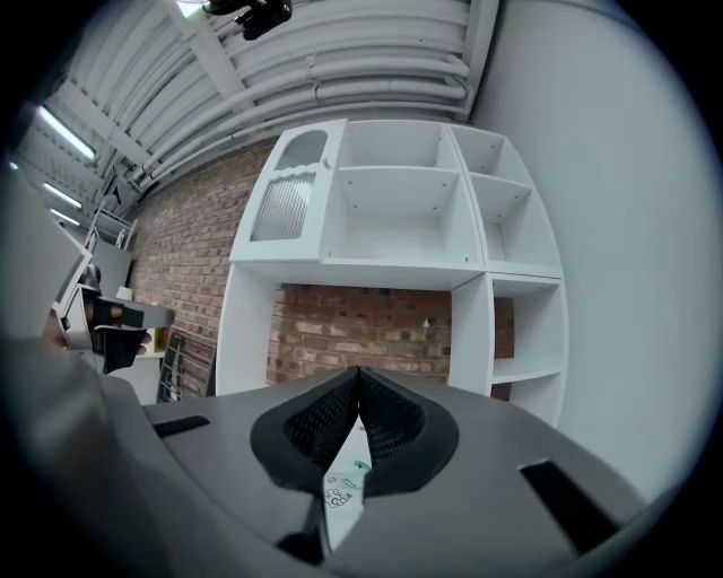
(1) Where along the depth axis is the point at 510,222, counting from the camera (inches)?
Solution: Roughly 20.7 inches from the viewpoint.
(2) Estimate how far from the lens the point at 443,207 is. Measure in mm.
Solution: Maybe 578 millimeters.
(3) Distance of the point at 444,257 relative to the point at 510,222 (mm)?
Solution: About 325 millimeters, straight-line.
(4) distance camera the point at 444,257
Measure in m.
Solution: 0.589 meters.
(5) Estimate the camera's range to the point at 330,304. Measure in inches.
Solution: Approximately 27.3 inches.
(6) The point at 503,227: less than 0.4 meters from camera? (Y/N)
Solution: N
